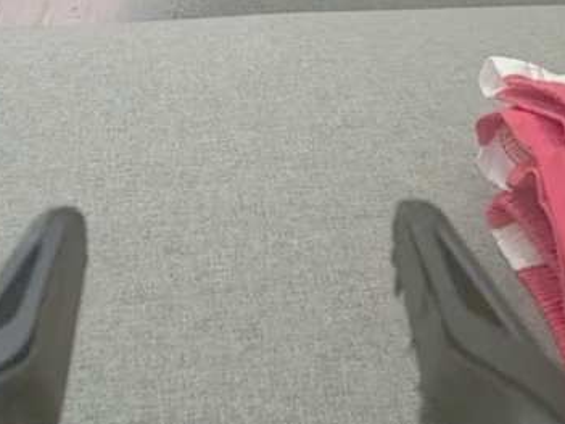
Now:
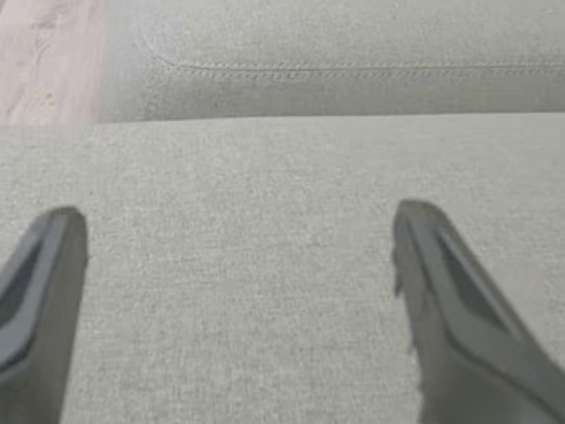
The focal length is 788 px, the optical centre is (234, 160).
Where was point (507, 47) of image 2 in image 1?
out of view
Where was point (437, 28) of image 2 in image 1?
out of view
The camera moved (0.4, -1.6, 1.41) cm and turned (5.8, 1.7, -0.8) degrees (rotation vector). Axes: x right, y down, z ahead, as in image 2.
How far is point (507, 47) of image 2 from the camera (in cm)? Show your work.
Same point in image 1: out of view, so can't triangulate
Estimated depth ≈ 65.9 cm
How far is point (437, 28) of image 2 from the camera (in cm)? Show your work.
Same point in image 1: out of view, so can't triangulate
Estimated depth ≈ 66.9 cm
